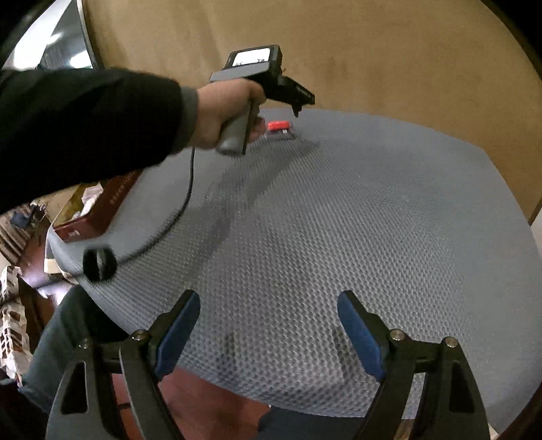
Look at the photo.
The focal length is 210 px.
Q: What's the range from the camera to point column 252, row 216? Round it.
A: 25 centimetres
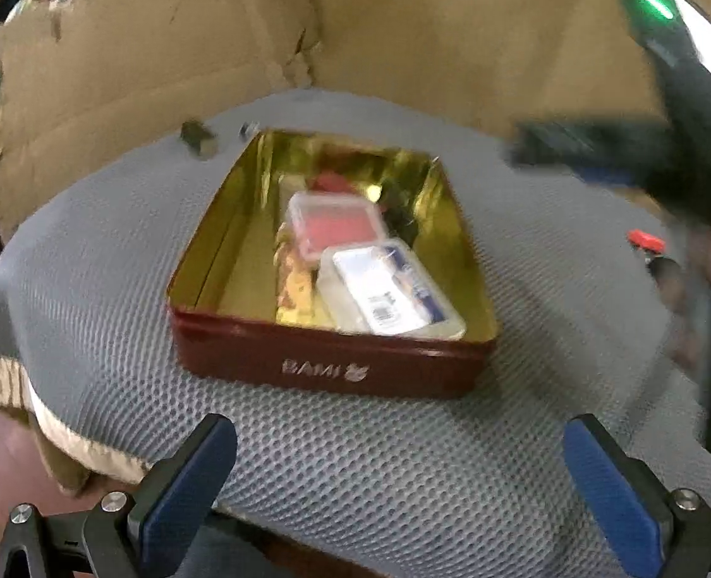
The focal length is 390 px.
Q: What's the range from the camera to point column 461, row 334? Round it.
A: 21 centimetres
